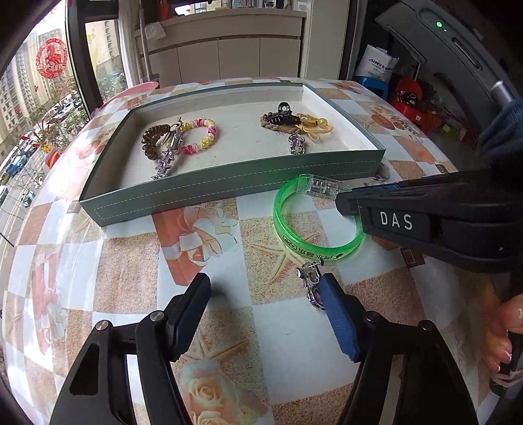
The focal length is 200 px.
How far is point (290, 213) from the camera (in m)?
0.16
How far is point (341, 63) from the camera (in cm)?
102.3
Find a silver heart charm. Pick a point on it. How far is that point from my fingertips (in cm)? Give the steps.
Where the fingertips would meet: at (263, 276), depth ≈ 13.1 cm
Silver heart charm: at (311, 284), depth ≈ 12.0 cm
Ahead = object depth - fingertip depth = 12.0 - 13.1 = -1.1 cm
Right of the fingertips ≈ 3.0 cm
Down from the fingertips ≈ 0.3 cm
Total distance = √(ahead² + right² + down²) = √((-1.1)² + 3.0² + 0.3²) = 3.2 cm
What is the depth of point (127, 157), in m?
0.20
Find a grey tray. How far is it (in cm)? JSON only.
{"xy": [229, 193], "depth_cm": 16.2}
